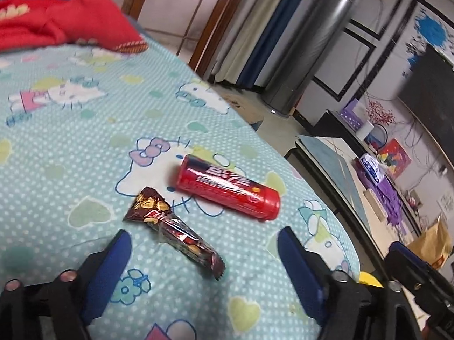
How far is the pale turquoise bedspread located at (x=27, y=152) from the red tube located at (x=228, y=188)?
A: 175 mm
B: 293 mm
A

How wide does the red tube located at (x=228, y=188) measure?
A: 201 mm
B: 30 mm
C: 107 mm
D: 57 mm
B

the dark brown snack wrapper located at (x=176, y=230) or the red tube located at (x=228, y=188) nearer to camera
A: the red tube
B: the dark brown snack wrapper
B

